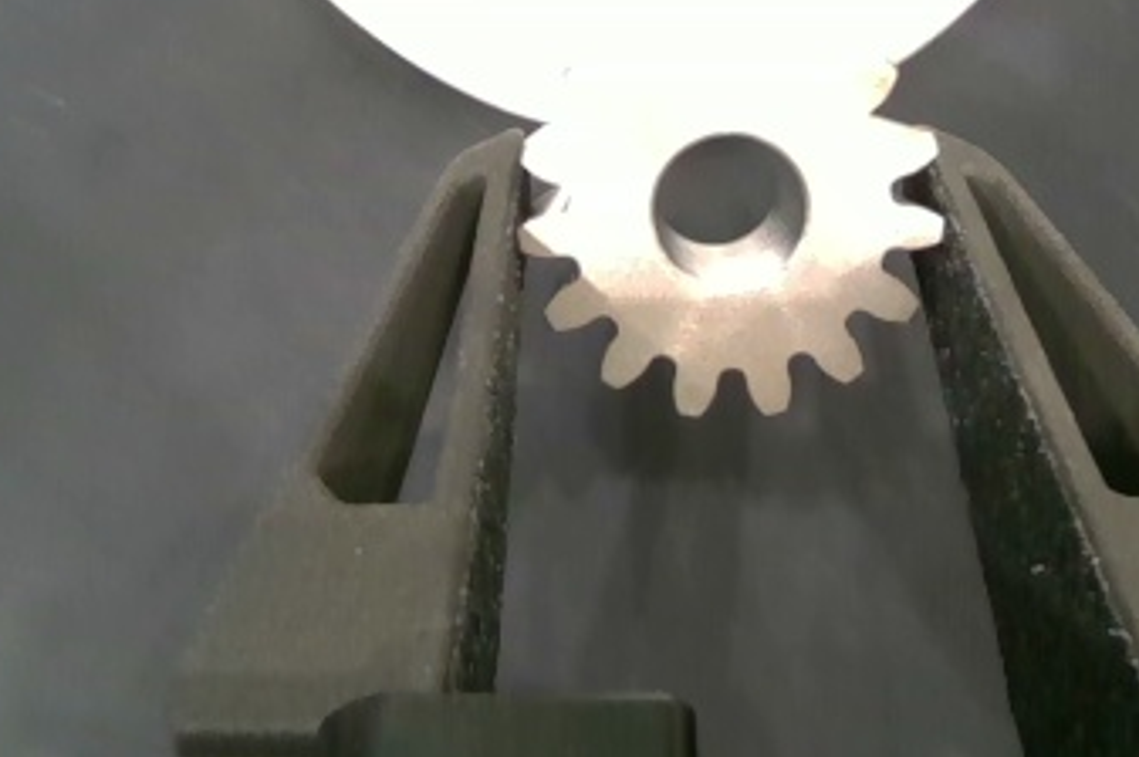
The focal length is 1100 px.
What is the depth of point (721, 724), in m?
0.176
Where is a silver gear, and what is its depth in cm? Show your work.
Location: (745, 302)
Edge pixels: (727, 96), (739, 369)
Apparent size = sqrt((739 - 727)^2 + (369 - 96)^2) = 273 px
Physical size ≈ 2.7 cm
Depth = focal length * physical size / apparent size = 1100 * 2.7 / 273 = 10.9 cm
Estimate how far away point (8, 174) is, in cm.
18.2
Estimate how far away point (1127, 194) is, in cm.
17.1
